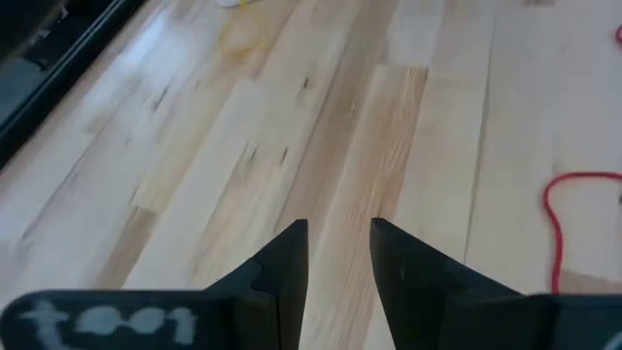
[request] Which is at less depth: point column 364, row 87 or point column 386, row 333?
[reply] point column 386, row 333
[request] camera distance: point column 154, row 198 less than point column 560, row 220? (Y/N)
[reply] N
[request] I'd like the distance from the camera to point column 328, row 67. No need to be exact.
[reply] approximately 29 cm
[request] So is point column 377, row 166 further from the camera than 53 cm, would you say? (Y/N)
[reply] N
